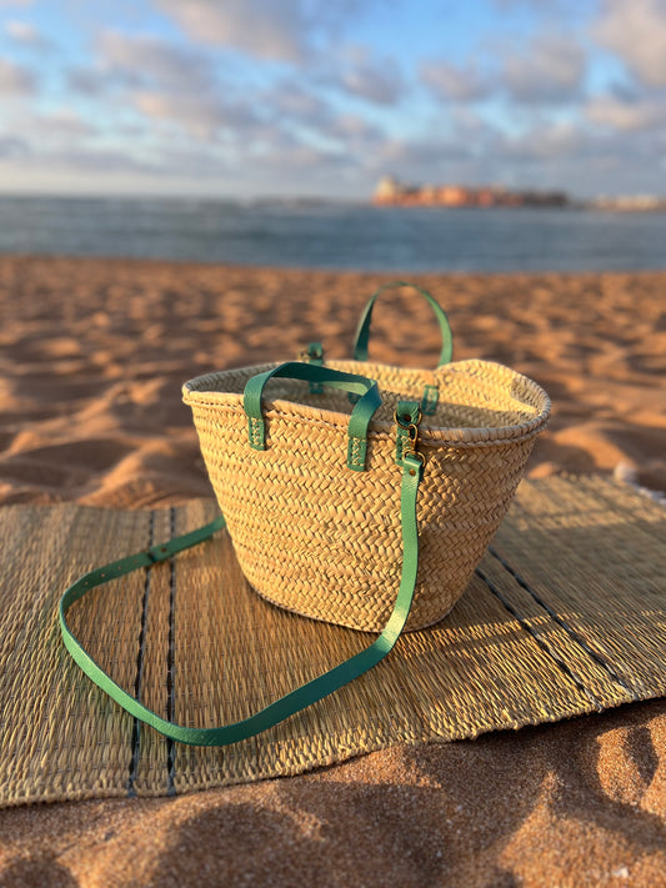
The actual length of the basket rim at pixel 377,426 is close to 0.320 m.
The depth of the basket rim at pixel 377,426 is 0.780 m.
